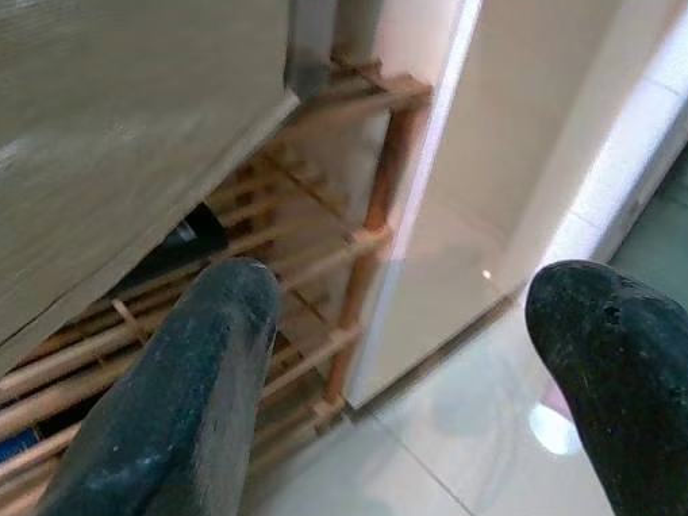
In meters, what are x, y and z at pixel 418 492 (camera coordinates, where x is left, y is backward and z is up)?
(-0.114, -0.855, -0.363)

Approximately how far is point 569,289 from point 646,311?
0.015m

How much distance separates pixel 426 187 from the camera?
57.3cm

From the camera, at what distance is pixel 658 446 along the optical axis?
0.066 m

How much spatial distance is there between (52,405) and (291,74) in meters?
0.311

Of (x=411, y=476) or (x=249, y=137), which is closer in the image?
(x=249, y=137)

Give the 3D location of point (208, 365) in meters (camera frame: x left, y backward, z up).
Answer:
(0.016, -0.067, -0.013)

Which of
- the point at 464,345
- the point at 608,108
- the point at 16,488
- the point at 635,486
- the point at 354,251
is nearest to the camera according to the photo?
the point at 635,486

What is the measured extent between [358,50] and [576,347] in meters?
0.521

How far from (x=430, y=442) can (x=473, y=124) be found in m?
0.569

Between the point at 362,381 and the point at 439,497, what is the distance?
0.745 ft

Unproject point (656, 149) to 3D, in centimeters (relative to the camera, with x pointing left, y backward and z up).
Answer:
(-50.2, -85.9, 17.5)

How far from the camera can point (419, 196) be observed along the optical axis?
58.3cm

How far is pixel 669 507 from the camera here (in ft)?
0.214

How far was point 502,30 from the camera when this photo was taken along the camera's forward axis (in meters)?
0.484

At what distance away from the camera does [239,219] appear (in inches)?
23.59

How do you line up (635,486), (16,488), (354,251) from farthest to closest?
1. (354,251)
2. (16,488)
3. (635,486)

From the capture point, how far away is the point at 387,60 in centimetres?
53.2

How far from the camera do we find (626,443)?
73mm

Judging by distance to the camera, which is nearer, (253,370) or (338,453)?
(253,370)

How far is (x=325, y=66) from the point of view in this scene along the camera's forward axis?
44.2cm

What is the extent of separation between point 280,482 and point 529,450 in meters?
0.421

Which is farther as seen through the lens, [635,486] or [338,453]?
[338,453]
